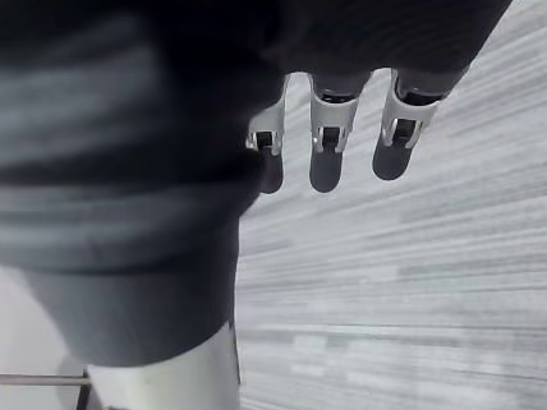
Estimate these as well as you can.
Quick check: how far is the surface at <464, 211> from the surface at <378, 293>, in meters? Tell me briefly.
That's roughly 0.206 m.
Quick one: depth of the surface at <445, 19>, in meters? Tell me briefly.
Close to 0.065 m.
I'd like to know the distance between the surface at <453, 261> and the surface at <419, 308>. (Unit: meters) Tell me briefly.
Best guess: 0.096 m.
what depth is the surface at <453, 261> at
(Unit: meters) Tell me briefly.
It's 0.620 m away.
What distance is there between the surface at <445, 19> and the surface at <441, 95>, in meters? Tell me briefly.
That's roughly 0.058 m.
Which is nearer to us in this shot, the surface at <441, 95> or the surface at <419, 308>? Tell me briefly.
Looks like the surface at <441, 95>.
